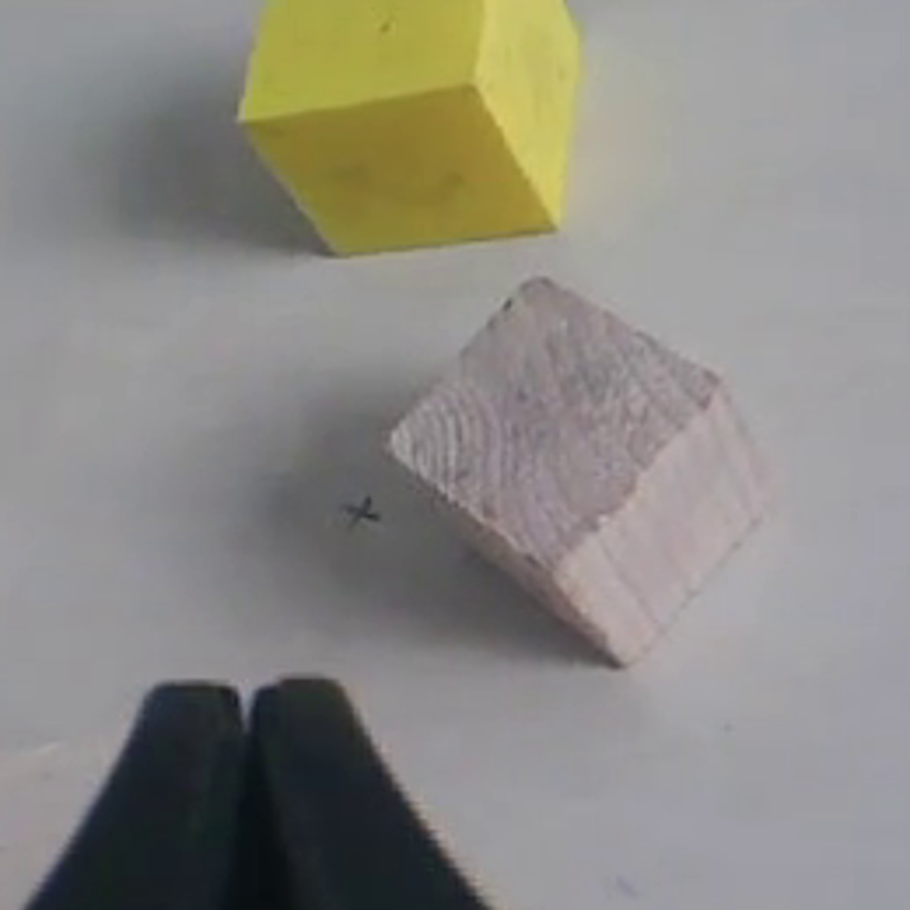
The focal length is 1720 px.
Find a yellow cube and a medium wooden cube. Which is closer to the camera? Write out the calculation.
Yellow cube: pixel (414, 68), depth ≈ 38.5 cm
Medium wooden cube: pixel (586, 453), depth ≈ 32.7 cm
Comparison: 32.7 < 38.5
Closer: medium wooden cube
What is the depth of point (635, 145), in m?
0.42
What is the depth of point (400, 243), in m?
0.43
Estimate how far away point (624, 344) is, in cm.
33.5
